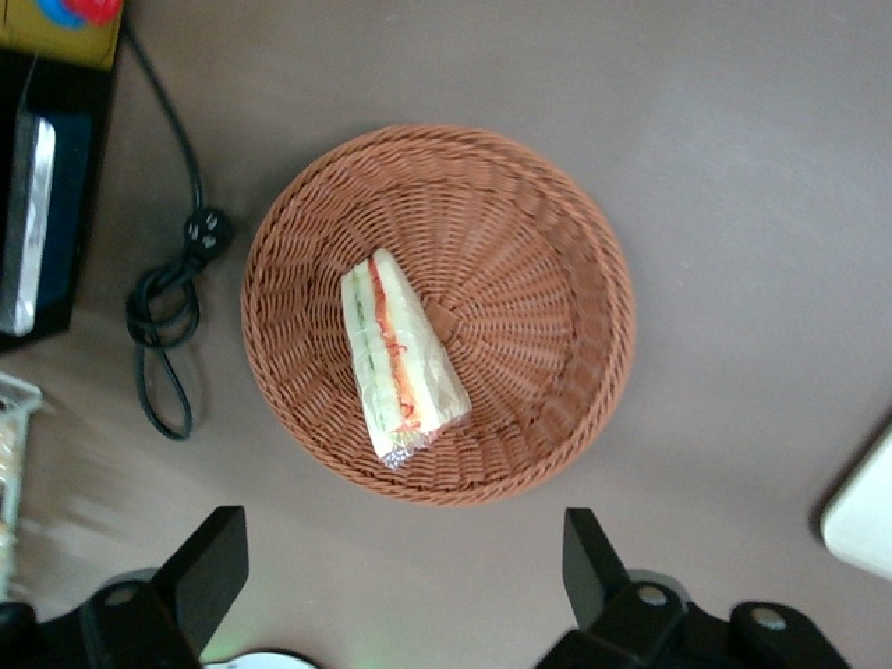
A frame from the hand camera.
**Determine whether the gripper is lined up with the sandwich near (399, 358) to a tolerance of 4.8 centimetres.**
yes

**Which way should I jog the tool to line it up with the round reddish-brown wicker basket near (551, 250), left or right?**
right

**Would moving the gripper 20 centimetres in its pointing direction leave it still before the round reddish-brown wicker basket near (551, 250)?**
yes

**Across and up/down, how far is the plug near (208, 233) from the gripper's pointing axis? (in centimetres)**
left by 17.7 / up by 9.3

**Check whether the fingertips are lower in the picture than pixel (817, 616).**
no

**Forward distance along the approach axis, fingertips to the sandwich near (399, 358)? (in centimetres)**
20.5

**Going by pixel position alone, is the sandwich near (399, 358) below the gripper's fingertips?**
no

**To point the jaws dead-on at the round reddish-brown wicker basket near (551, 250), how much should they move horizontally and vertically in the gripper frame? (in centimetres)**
right by 9.1 / up by 7.9

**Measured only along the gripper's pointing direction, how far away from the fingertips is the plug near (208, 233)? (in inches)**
11.1

